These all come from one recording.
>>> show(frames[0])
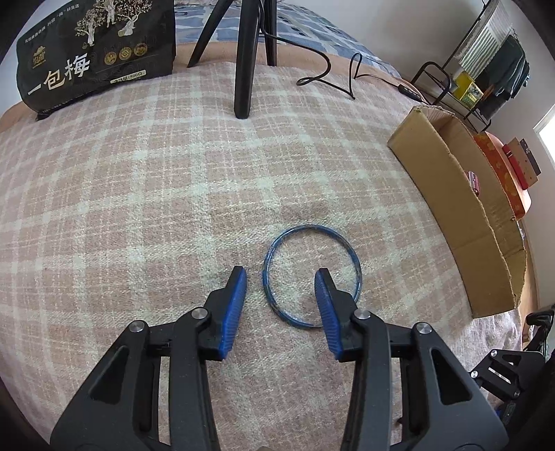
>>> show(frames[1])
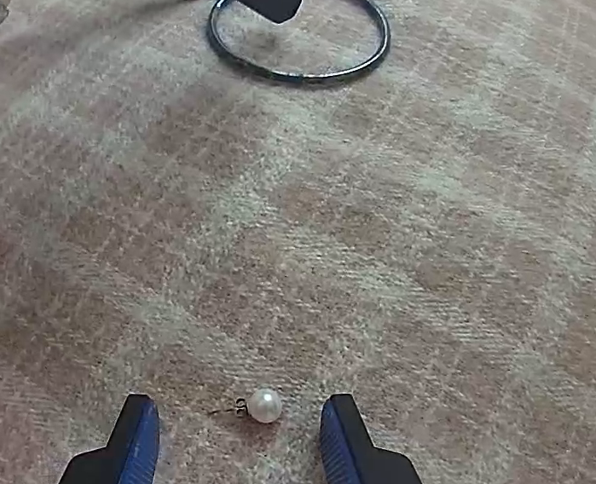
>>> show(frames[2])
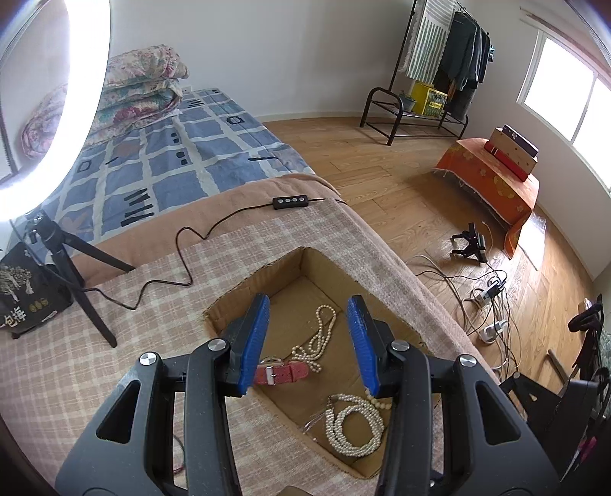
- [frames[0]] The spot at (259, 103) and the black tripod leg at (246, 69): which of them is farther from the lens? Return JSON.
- {"estimate": "spot at (259, 103)"}
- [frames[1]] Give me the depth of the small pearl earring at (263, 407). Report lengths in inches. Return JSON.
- {"estimate_in": 4.8}
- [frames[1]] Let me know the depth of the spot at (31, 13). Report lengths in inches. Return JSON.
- {"estimate_in": 7.8}
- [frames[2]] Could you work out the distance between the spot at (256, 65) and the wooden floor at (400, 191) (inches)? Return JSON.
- {"estimate_in": 45.4}
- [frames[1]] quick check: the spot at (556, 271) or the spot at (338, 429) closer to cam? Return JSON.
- {"estimate": "spot at (338, 429)"}
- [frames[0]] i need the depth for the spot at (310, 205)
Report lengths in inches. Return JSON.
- {"estimate_in": 6.1}
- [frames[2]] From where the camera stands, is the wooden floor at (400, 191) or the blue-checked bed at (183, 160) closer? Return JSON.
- {"estimate": "blue-checked bed"}
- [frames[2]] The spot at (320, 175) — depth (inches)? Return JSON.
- {"estimate_in": 44.4}
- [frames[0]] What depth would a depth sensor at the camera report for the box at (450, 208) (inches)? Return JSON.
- {"estimate_in": 6.5}
